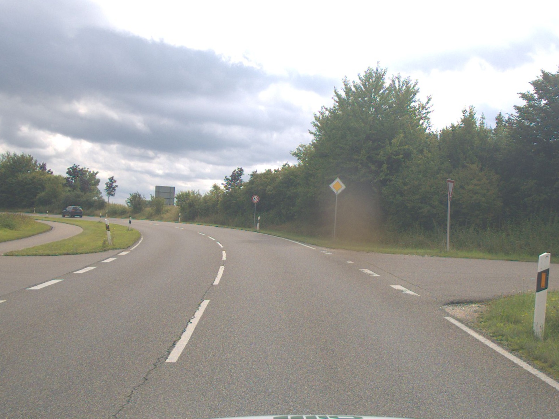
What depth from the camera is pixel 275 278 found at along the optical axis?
41.5ft

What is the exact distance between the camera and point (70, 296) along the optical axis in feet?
32.8

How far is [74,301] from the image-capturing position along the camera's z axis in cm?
944

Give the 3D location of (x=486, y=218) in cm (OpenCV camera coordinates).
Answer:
(961, 39, 2603)

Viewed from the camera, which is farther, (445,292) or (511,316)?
(445,292)

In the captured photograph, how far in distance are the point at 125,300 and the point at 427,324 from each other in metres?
4.96

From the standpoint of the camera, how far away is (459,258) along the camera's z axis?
60.2 feet

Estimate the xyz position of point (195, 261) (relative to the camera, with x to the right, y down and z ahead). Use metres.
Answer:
(-2.52, 1.48, 17.06)

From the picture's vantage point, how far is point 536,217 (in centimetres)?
2533

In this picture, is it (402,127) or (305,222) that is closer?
(402,127)

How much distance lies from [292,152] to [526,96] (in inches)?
833

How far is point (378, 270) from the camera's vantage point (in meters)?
14.3

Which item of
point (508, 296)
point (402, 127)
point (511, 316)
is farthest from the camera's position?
point (402, 127)

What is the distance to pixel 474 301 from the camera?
9.92 m

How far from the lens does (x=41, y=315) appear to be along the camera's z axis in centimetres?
827

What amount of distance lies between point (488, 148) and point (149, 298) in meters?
22.9

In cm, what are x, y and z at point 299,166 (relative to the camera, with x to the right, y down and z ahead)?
(146, -295, 4086)

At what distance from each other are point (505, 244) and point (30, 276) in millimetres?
18070

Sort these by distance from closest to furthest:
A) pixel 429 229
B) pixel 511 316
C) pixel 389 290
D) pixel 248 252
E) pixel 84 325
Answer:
pixel 84 325 < pixel 511 316 < pixel 389 290 < pixel 248 252 < pixel 429 229

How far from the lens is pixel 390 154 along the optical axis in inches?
1208

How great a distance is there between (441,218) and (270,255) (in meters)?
11.6

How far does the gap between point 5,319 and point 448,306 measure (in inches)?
264

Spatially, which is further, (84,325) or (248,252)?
(248,252)
